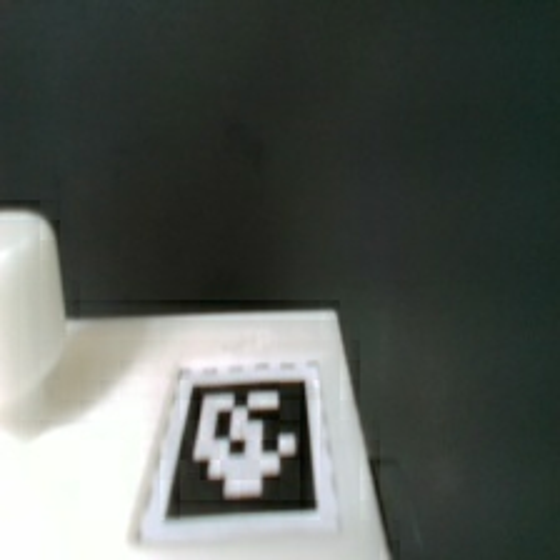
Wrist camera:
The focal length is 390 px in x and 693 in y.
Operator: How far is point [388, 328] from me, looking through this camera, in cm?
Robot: around 14.7 cm
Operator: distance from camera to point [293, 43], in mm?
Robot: around 127 mm
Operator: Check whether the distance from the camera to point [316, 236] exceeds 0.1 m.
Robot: yes
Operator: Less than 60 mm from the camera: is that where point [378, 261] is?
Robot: no
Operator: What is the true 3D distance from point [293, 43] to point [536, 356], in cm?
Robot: around 11.2 cm
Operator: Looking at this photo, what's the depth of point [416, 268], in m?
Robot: around 0.143 m
